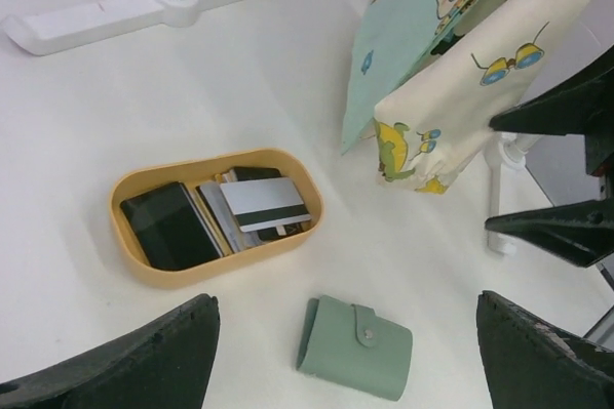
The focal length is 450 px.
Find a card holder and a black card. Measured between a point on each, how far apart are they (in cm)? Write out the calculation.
Card holder: at (355, 348), depth ~ 41.6 cm
Black card: at (161, 214), depth ~ 38.8 cm
Offset in the image plane ~ 21.0 cm
Depth offset = 41.6 - 38.8 = 2.8 cm
Total distance = sqrt(offset in the image plane**2 + depth offset**2) = sqrt(21.0**2 + 2.8**2) = 21.2 cm
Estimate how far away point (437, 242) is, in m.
0.55
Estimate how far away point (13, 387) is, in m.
0.08
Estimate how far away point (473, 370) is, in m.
0.49
